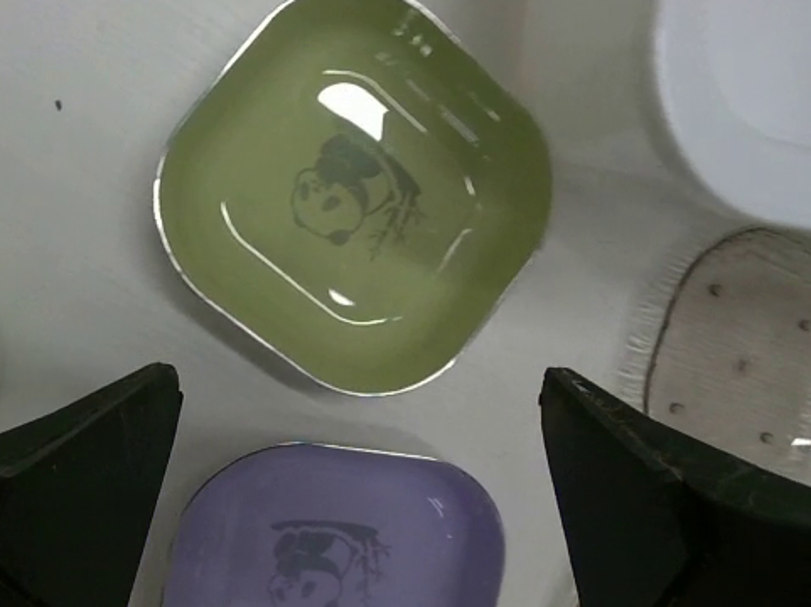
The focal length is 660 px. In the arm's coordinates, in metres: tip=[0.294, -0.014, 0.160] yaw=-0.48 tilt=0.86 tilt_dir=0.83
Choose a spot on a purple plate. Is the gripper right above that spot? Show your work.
Purple plate: at (334, 577)
Spot straight below the gripper: (276, 326)
Error right in the picture: about 0.028 m
Error up in the picture: about -0.119 m
Picture right, in the arm's axes = (cos(yaw), sin(yaw)) = (cos(-0.48), sin(-0.48)) = (0.887, -0.462)
Picture up, in the arm's axes = (-sin(yaw), cos(yaw)) = (0.462, 0.887)
Move = error right * picture right + error up * picture up = 0.028 * (0.887, -0.462) + (-0.119) * (0.462, 0.887) = (-0.030, -0.118) m
Goal = tip + move = (0.294, -0.014) + (-0.030, -0.118) = (0.264, -0.132) m
Distance to move = sqrt((-0.030)^2 + (-0.118)^2) = 0.122 m
Lined up (within 0.02 m)? 0.122 >= 0.02, so no
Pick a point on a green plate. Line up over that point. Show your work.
Green plate: at (353, 191)
Spot straight below the gripper: (276, 326)
Error right in the picture: about 0.035 m
Error up in the picture: about 0.059 m
Picture right, in the arm's axes = (cos(yaw), sin(yaw)) = (cos(-0.48), sin(-0.48)) = (0.887, -0.462)
Picture up, in the arm's axes = (-sin(yaw), cos(yaw)) = (0.462, 0.887)
Move = error right * picture right + error up * picture up = 0.035 * (0.887, -0.462) + 0.059 * (0.462, 0.887) = (0.058, 0.036) m
Goal = tip + move = (0.294, -0.014) + (0.058, 0.036) = (0.352, 0.022) m
Distance to move = sqrt(0.058^2 + 0.036^2) = 0.068 m
Lined up to begin with (within 0.02 m)? 0.068 >= 0.02, so no
